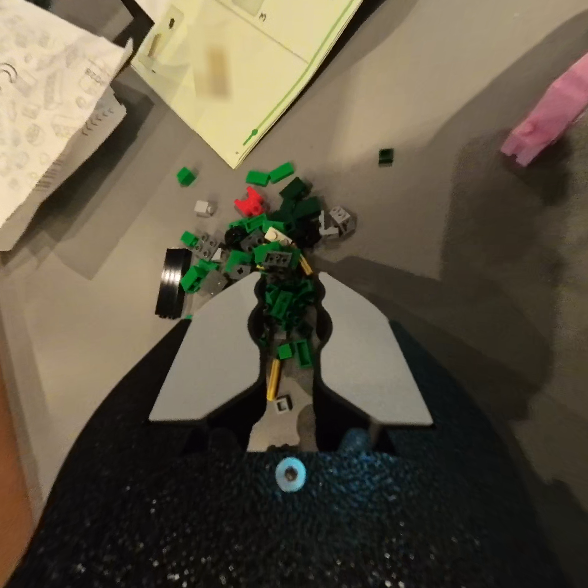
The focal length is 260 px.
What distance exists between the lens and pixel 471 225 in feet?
0.463

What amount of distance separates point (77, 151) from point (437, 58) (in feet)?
0.865

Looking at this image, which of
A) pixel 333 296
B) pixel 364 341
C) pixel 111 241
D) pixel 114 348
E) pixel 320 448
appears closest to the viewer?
pixel 364 341

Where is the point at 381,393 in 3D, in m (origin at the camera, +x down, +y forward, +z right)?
(0.027, 0.070, 0.023)

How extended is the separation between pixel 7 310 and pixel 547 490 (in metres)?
0.396

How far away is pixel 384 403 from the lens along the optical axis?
0.067 metres

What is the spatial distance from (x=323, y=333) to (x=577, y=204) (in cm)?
14.3

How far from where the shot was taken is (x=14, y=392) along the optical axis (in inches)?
8.34

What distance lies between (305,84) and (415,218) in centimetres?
12.0

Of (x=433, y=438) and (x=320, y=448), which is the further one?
(x=320, y=448)

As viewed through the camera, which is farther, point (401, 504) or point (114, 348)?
point (114, 348)

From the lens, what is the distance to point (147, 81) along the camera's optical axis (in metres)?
0.232

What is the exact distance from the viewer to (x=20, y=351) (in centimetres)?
21.8

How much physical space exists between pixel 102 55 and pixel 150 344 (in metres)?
0.219

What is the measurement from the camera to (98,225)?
219 millimetres

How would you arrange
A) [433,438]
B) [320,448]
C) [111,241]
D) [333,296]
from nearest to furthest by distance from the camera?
[433,438] → [333,296] → [320,448] → [111,241]

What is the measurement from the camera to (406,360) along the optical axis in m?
0.080

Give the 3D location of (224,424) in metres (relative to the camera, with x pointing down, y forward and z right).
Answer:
(0.033, 0.066, -0.018)

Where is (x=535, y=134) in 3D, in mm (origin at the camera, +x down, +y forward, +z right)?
(-77, 128, 116)

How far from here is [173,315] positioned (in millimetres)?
174

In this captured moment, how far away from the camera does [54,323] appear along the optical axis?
213mm

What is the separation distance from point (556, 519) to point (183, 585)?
15.7cm

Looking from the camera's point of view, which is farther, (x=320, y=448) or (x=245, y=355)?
(x=320, y=448)
